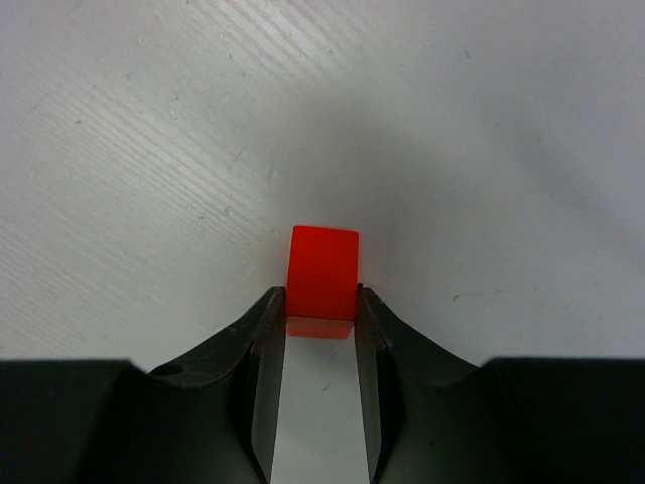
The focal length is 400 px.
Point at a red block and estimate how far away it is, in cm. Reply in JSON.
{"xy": [325, 267], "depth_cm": 13.8}
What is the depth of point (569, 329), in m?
0.17
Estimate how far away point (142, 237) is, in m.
0.15
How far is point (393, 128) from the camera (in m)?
0.14
